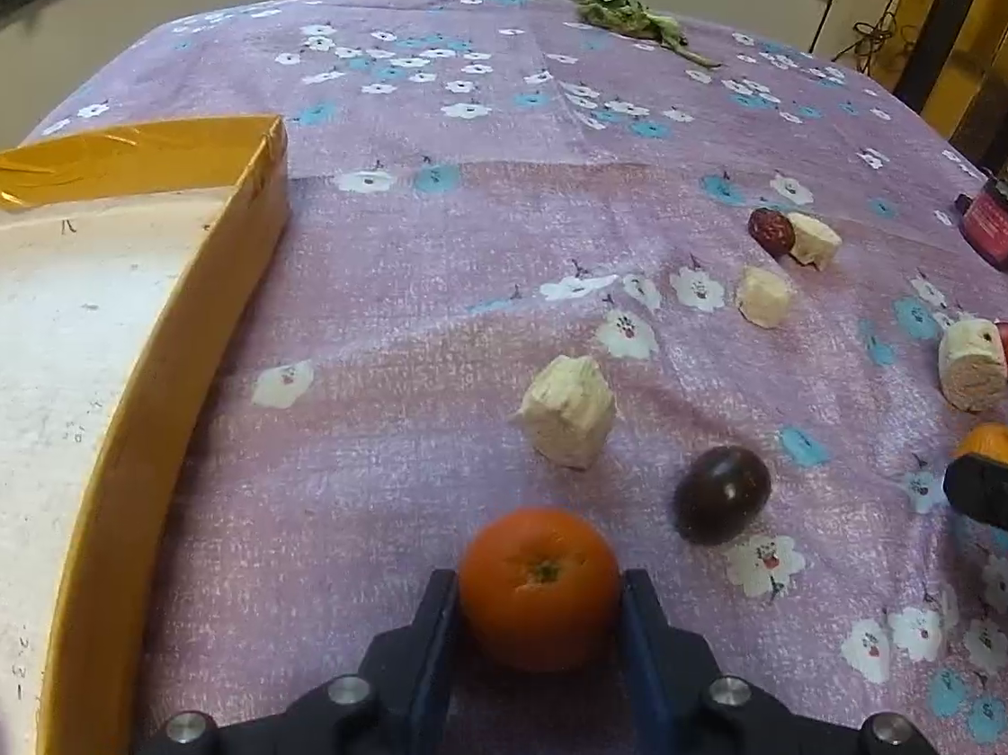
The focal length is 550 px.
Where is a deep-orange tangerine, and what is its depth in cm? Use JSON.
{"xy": [540, 586], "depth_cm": 10.2}
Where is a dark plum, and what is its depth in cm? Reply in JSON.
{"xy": [724, 494], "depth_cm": 12.9}
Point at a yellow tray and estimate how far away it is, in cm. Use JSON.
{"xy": [122, 399], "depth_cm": 9.5}
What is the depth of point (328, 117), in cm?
24.2
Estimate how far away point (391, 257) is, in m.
0.185
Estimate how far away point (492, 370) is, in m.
0.157
